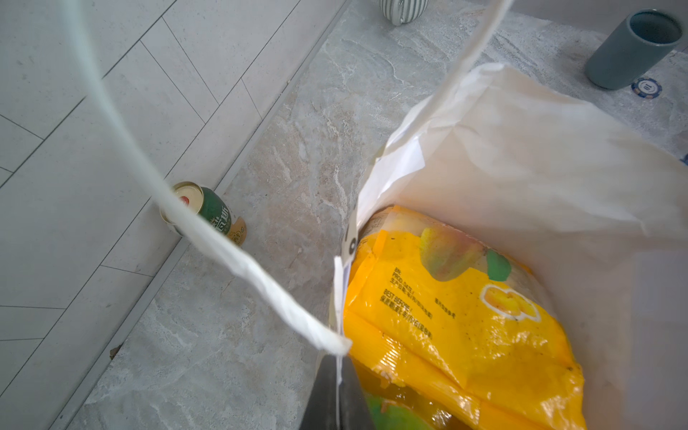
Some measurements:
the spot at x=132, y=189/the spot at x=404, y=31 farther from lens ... the spot at x=404, y=31
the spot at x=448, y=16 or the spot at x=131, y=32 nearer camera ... the spot at x=131, y=32
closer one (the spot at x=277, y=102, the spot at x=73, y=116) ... the spot at x=73, y=116
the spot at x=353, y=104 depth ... 17.8 in
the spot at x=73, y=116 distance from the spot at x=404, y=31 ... 21.8 in
